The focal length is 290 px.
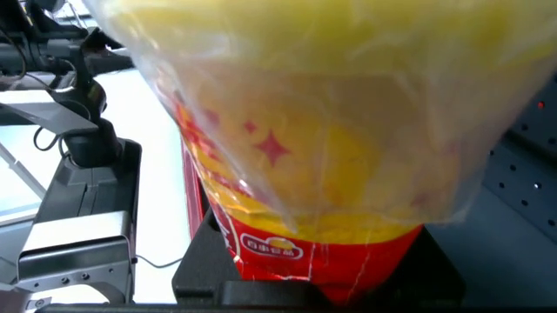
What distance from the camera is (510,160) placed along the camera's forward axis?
28.6 centimetres

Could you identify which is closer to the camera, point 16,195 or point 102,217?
point 102,217

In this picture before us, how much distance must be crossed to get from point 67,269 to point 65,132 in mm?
219

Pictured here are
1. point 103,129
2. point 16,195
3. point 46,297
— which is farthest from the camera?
point 16,195

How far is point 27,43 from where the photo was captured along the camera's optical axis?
0.392 metres

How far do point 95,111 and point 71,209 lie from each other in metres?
0.167

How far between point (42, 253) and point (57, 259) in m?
0.023

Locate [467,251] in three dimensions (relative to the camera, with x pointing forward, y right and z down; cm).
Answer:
(26.1, 17.8, 8.9)

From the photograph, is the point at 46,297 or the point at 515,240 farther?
the point at 46,297

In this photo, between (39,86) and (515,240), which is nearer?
(515,240)

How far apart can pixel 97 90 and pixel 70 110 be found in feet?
0.167

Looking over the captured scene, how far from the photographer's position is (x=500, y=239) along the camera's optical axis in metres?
0.263

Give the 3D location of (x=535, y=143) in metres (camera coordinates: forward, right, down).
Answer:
(0.273, 0.252, -0.013)

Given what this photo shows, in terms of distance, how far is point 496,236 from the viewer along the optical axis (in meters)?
0.266

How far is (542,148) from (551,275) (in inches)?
4.54

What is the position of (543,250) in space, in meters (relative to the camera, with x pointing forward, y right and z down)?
(0.249, 0.236, 0.084)

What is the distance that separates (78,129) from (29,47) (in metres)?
0.137

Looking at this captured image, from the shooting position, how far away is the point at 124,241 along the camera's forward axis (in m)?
0.442

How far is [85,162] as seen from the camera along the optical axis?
20.23 inches

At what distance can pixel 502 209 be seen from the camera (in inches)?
11.24

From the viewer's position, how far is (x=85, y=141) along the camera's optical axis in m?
0.498

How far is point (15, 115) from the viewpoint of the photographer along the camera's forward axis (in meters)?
0.428

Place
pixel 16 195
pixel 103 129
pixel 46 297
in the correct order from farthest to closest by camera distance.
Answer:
pixel 16 195 → pixel 103 129 → pixel 46 297
